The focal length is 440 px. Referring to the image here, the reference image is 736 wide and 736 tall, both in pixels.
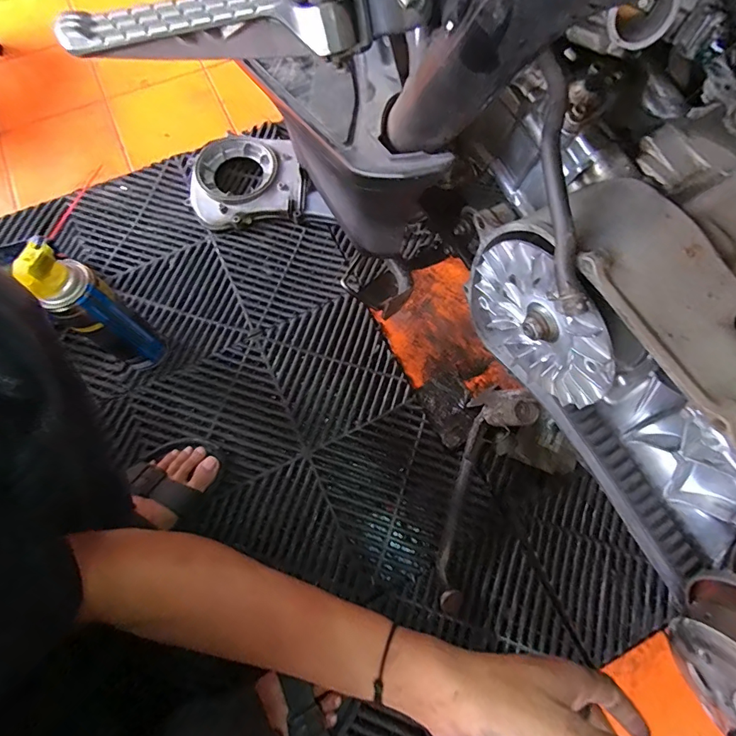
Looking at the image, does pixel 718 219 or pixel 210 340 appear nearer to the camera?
pixel 718 219

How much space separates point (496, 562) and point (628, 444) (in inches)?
11.01

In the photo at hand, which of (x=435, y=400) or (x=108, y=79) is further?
(x=108, y=79)

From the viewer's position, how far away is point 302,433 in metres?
0.637

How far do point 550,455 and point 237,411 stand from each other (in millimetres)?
452

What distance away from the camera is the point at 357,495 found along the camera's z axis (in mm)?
611

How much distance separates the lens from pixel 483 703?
0.252m

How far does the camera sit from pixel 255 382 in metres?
0.669

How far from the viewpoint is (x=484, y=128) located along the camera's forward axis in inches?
14.47

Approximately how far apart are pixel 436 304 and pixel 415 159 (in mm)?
418

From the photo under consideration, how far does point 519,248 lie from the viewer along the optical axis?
0.968ft

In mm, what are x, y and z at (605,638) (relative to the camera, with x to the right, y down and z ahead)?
(293, 333, 535)

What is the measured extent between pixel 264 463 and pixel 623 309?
0.508 m

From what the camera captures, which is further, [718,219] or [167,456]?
[167,456]

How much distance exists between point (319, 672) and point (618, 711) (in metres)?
0.210

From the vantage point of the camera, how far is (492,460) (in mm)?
619

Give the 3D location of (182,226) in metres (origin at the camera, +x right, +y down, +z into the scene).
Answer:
(-0.321, -0.247, 0.771)

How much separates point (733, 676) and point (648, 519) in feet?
0.419

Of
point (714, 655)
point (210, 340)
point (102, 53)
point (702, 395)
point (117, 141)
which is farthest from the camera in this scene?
point (117, 141)

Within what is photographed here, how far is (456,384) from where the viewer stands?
0.650 meters

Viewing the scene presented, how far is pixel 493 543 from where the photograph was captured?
0.577 m

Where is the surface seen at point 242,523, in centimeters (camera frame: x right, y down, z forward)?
(-16.9, 21.0, 60.8)

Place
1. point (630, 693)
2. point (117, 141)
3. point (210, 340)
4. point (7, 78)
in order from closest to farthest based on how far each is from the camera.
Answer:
point (630, 693), point (210, 340), point (117, 141), point (7, 78)
